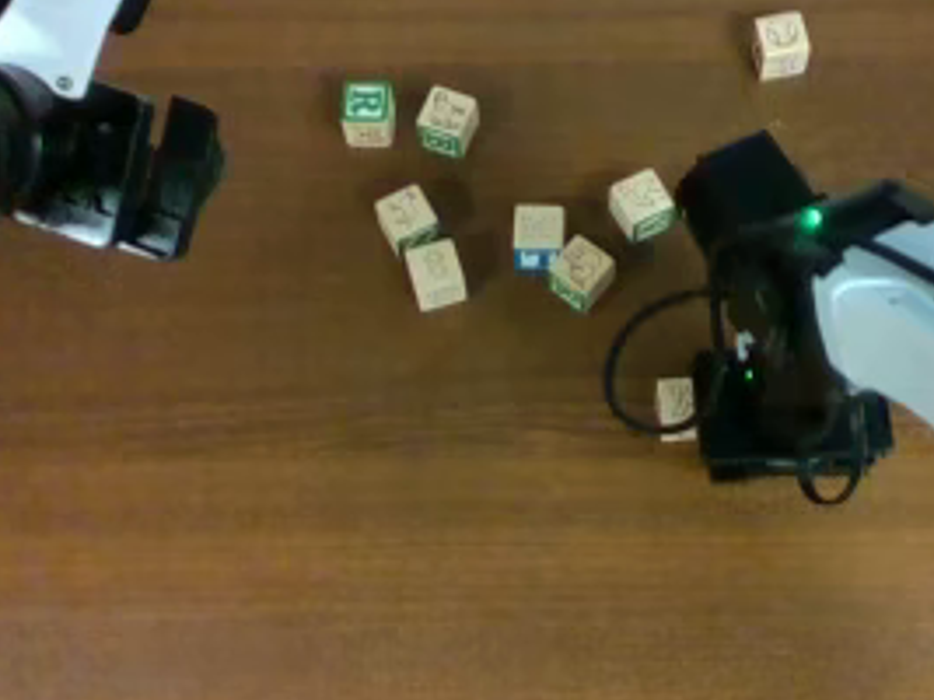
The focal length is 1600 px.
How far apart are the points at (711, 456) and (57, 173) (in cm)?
35.9
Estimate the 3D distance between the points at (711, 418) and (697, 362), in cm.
3.3
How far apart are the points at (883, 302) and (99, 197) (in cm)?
31.8
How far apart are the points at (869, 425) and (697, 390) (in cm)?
9.2
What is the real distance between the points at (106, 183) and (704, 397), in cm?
33.6
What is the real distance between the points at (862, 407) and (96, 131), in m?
0.414
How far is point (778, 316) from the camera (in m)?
0.681
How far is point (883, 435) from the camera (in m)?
0.837
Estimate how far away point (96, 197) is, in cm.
65.2
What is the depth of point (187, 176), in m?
0.665
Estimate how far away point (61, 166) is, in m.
0.641
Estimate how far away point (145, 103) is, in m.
0.649
